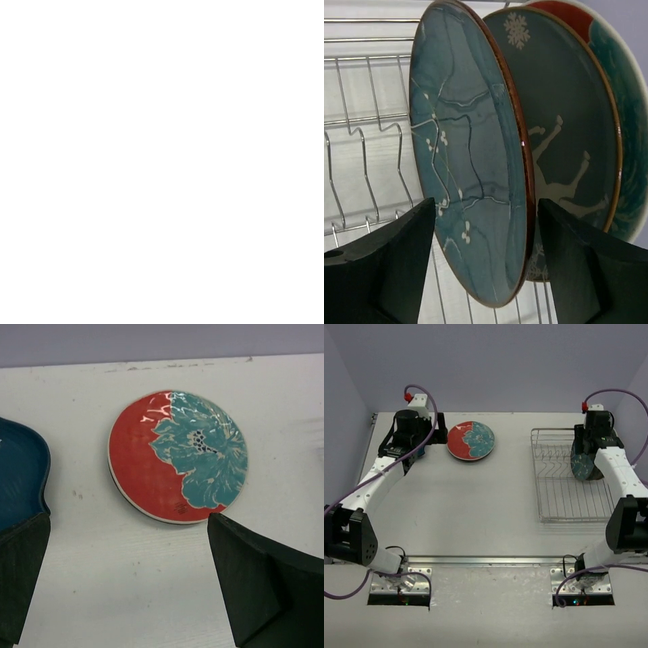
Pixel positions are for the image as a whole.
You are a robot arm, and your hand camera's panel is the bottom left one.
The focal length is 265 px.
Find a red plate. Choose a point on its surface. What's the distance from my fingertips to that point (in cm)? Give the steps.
Where the fingertips would meet: at (127, 518), depth ≈ 14.9 cm
Red plate: at (143, 459), depth ≈ 39.0 cm
Forward = object depth - fingertip depth = 39.0 - 14.9 = 24.1 cm
Right of the fingertips ≈ 1.4 cm
Down from the fingertips ≈ -6.1 cm
Total distance = sqrt(forward^2 + right^2 + down^2) = sqrt(24.1^2 + 1.4^2 + (-6.1)^2) = 24.9 cm
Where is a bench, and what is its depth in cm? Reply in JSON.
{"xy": [82, 547], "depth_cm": 36.8}
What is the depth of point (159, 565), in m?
0.371
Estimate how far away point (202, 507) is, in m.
0.372
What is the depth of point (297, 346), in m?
0.500
